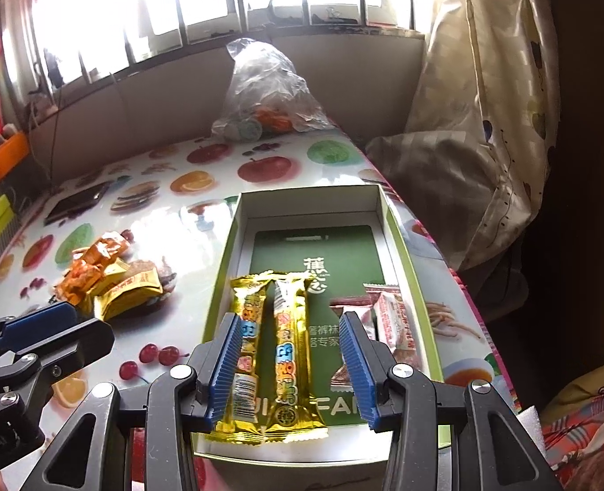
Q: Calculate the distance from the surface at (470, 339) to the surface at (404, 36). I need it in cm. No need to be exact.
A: Approximately 68 cm
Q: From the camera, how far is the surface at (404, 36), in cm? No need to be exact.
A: Approximately 49 cm
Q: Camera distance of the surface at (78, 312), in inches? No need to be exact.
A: Approximately 8 in
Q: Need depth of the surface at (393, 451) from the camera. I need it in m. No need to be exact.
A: Approximately 0.05 m
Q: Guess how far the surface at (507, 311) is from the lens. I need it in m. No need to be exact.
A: Approximately 0.55 m
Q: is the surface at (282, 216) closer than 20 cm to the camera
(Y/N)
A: N
